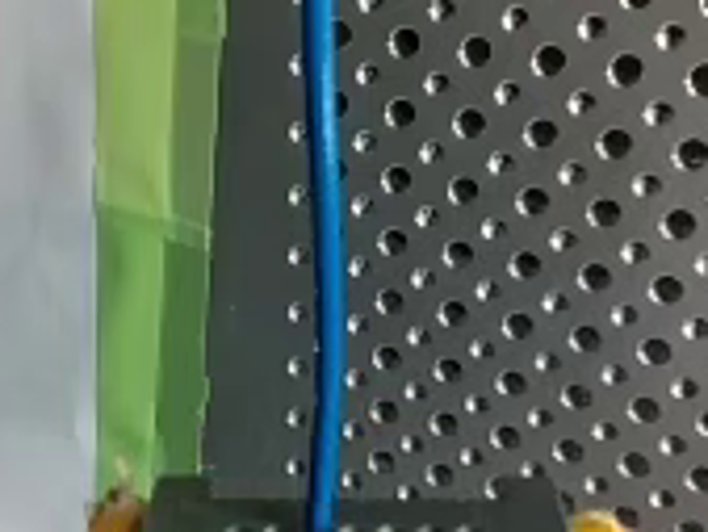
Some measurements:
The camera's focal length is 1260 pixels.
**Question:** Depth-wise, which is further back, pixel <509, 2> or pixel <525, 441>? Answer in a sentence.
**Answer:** Seen from the camera, of pixel <509, 2> and pixel <525, 441> the further one is pixel <525, 441>.

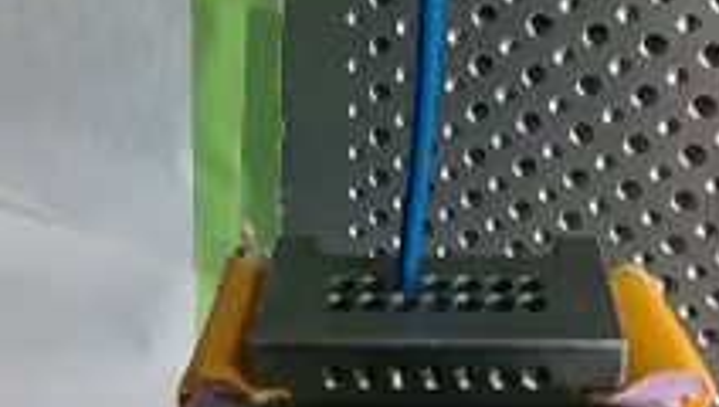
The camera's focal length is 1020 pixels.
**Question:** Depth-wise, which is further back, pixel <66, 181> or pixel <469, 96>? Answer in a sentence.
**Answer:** Seen from the camera, of pixel <66, 181> and pixel <469, 96> the further one is pixel <66, 181>.

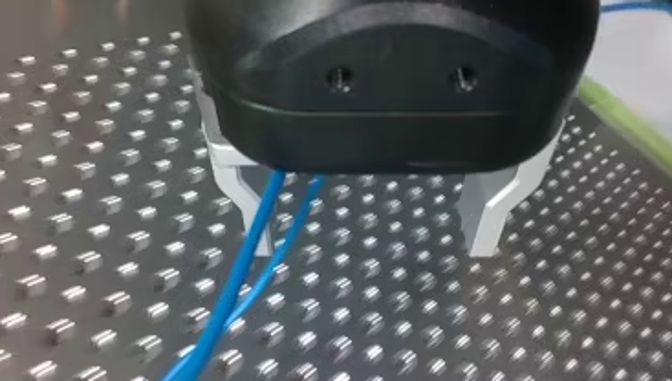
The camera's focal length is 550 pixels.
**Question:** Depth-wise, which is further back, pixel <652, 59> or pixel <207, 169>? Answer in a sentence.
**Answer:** Seen from the camera, of pixel <652, 59> and pixel <207, 169> the further one is pixel <652, 59>.

